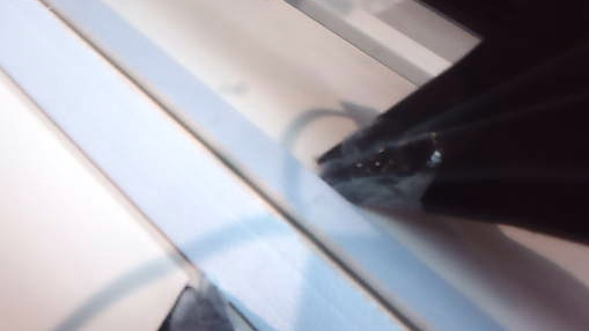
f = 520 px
gripper lateral delta to the pale slab at (102, 117) (centimetres; positive means right) = -2.4
jaw tips to the pale slab at (102, 117) forward along the tool axis (centimetres) = 3.4
